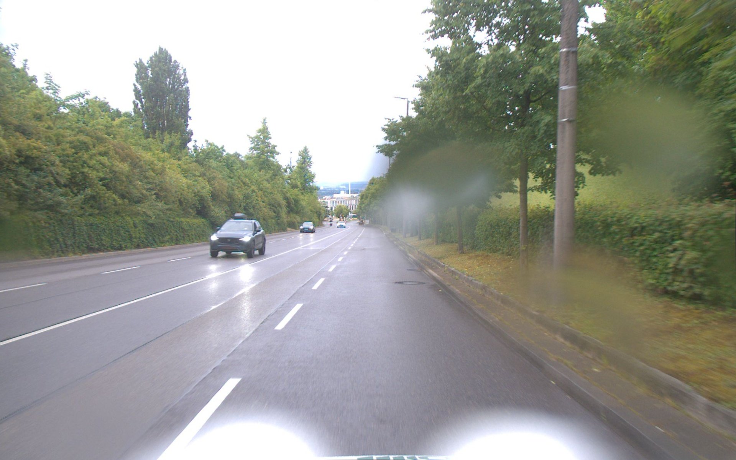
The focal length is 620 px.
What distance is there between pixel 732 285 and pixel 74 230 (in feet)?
78.0

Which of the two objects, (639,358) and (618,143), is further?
(618,143)

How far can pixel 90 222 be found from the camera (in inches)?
1031

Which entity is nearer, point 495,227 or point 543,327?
point 543,327

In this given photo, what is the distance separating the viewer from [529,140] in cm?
1210

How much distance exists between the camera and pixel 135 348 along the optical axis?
25.8 ft

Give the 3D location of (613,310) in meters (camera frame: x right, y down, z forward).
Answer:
(3.17, 1.06, 8.18)

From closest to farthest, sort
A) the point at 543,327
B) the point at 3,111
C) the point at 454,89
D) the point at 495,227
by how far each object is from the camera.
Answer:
the point at 543,327
the point at 454,89
the point at 495,227
the point at 3,111

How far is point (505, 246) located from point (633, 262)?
9416mm

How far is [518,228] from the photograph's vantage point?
16.9 meters

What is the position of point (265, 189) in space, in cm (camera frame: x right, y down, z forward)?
(-1398, -455, 7947)

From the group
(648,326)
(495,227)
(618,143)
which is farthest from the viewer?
(495,227)

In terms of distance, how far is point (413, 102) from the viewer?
22.9 metres

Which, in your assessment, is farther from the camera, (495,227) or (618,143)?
(495,227)

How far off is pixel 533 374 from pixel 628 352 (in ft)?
3.47

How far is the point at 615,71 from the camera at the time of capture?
13365 millimetres

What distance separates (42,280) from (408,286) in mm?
9671

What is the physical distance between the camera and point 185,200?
134ft

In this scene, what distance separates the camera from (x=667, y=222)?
8.15m

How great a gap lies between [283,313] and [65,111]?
22.6 metres

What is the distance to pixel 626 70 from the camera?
12989 mm

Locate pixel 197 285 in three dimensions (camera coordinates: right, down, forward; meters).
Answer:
(-4.50, 1.43, 15.81)

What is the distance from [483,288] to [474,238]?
10772mm
